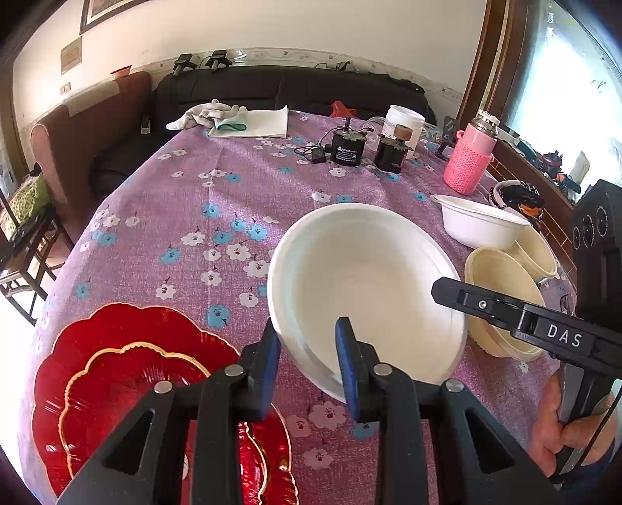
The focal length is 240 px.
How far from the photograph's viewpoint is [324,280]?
150mm

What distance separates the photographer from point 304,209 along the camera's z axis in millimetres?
295

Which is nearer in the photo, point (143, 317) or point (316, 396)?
point (143, 317)

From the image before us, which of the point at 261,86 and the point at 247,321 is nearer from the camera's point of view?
the point at 247,321

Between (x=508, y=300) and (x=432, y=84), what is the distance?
1.951m

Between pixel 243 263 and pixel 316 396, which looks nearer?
pixel 316 396

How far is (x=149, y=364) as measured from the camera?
0.430ft

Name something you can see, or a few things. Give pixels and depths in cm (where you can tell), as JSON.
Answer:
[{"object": "white plate", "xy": [369, 295], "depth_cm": 16.1}, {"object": "counter", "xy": [218, 194], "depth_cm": 28.1}, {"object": "cream bowl", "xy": [539, 253]}]

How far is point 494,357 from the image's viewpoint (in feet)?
0.619

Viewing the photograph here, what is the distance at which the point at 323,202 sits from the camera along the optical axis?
1.006 ft

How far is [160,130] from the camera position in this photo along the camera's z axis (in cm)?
111.8

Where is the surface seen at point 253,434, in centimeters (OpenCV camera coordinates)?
(-3.4, 10.3, 11.2)

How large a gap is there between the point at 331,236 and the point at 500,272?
0.246m

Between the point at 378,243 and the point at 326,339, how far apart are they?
0.079 metres

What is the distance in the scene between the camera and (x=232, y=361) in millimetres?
130

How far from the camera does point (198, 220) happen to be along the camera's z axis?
26.4 centimetres

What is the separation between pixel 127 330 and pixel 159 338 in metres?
0.028

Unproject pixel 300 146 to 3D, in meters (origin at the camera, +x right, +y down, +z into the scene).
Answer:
(-0.019, -0.229, 0.435)
